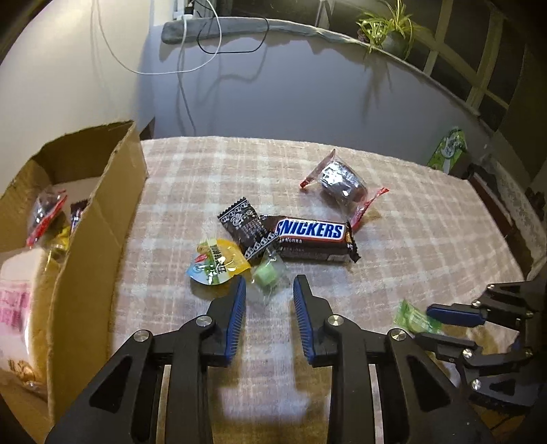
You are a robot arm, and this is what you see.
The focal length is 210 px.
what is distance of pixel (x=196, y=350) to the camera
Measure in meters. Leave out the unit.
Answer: 0.061
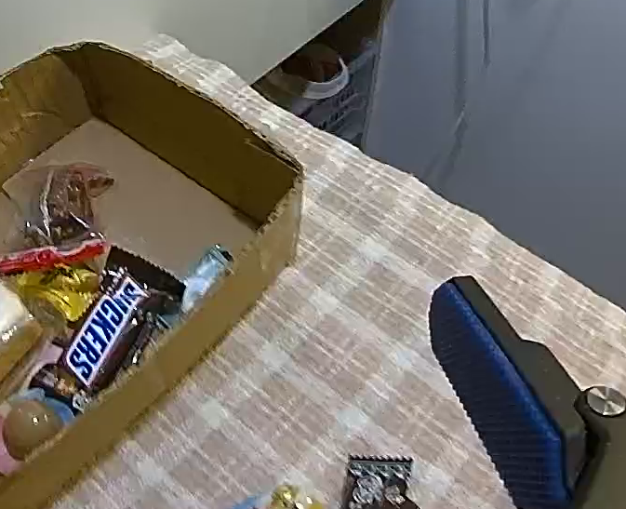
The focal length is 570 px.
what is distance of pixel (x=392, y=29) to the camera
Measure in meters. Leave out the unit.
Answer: 0.758
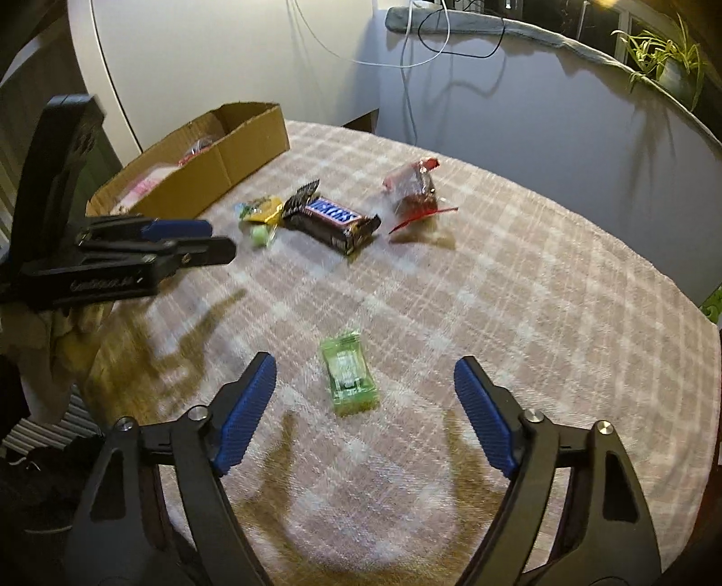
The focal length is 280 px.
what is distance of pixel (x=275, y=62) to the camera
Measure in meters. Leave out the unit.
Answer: 0.388
